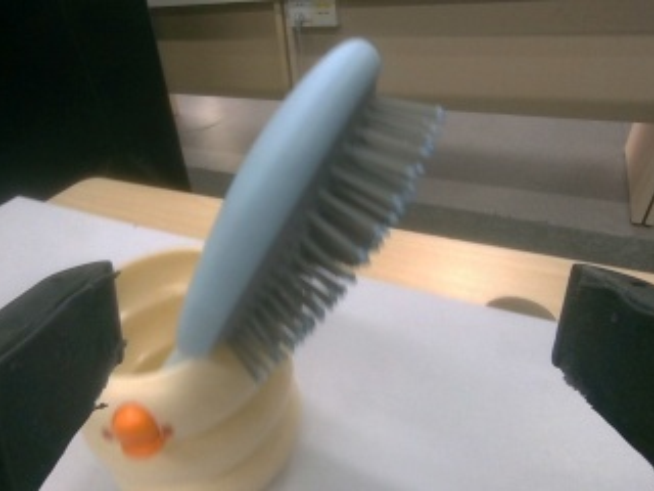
The surface at (131, 62) lies at roughly 1.24 meters from the camera.
The distance from the surface at (628, 211) to the surface at (131, 62) is 1.63 meters.
The depth of the surface at (74, 381) is 0.07 meters.
Along the camera's viewing axis, the surface at (9, 76) is 1.15 meters out.
The distance from the camera to the surface at (628, 211) comes out to 1.52 meters.
From the look of it, the surface at (550, 248) is 1.40 meters from the camera.
Measured in 3D, the distance from the surface at (616, 84) to the surface at (434, 342) is 1.33 meters.
